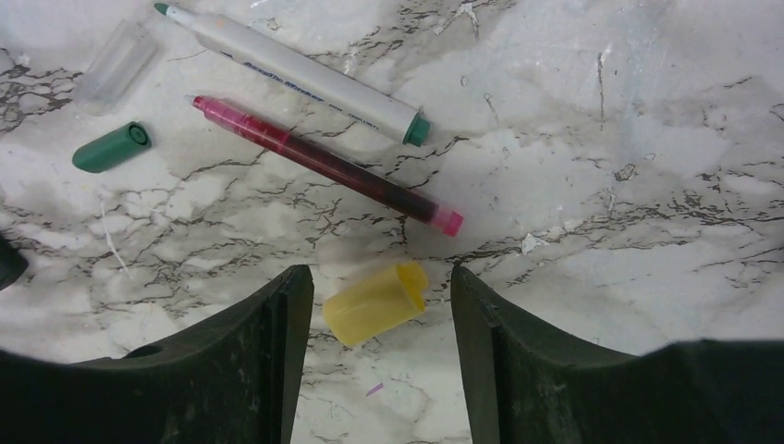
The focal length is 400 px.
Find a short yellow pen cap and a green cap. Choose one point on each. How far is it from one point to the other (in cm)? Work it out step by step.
Short yellow pen cap: at (373, 302), depth ≈ 16.3 cm
Green cap: at (112, 148), depth ≈ 16.6 cm
Difference in the image plane ≈ 12.7 cm
Depth difference = 16.6 - 16.3 = 0.3 cm
Total distance = √(difference in the image plane² + depth difference²) = √(12.7² + 0.3²) = 12.7 cm
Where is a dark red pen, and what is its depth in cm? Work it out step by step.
Position in the image: (323, 165)
Edges: (193, 98), (460, 228)
Size in pixels = √((460 - 193)² + (228 - 98)²) = 297 px
Actual size ≈ 11.7 cm
Distance = focal length · actual size / size in pixels = 400 · 11.7 / 297 = 15.8 cm
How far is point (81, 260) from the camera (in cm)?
19.8
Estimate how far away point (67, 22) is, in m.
0.160
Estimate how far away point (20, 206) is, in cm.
19.2
